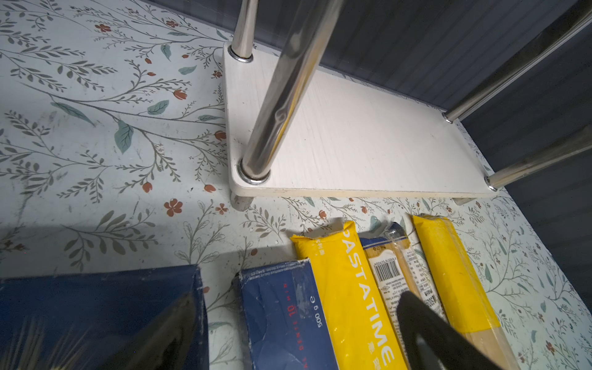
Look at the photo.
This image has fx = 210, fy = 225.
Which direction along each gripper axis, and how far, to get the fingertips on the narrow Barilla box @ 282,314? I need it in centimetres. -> Left: 1.0 centimetres, then down: 7.6 centimetres, then forward: 4.6 centimetres.
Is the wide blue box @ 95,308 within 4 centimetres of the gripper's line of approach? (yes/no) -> No
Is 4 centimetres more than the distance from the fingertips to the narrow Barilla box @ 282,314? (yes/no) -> No
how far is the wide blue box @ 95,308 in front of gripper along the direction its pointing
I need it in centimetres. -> Approximately 0.8 centimetres.
